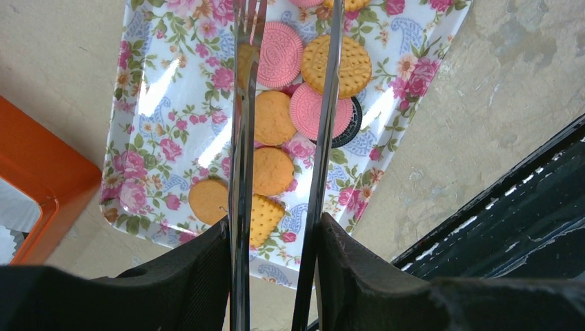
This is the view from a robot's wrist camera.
### The floral tray near (x=171, y=109) and the tan cookie near (x=273, y=163): which one is farther from the gripper's fingertips?
(A) the floral tray
(B) the tan cookie
A

### which one's farther from the fingertips, the orange box near (x=45, y=169) or the orange-tan cookie near (x=274, y=130)?
(A) the orange-tan cookie
(B) the orange box
B

